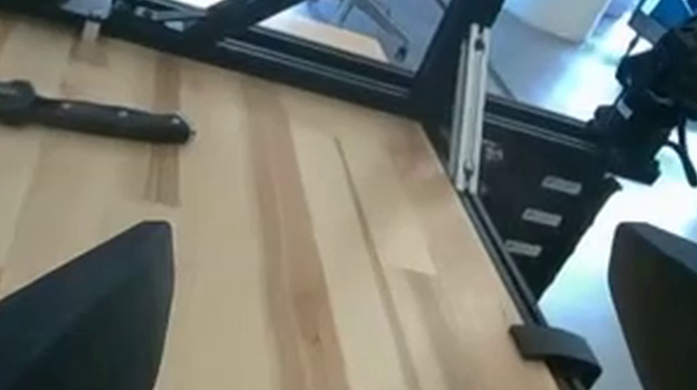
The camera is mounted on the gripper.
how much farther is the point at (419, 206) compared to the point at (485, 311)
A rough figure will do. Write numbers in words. eighty-two millimetres
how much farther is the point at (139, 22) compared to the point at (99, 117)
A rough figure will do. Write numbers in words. one hundred twenty-five millimetres
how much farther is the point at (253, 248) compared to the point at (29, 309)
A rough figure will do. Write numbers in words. three hundred eighty-six millimetres
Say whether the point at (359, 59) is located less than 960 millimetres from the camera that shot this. yes
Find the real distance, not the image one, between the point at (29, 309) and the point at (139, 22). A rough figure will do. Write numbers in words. five hundred eighty-one millimetres
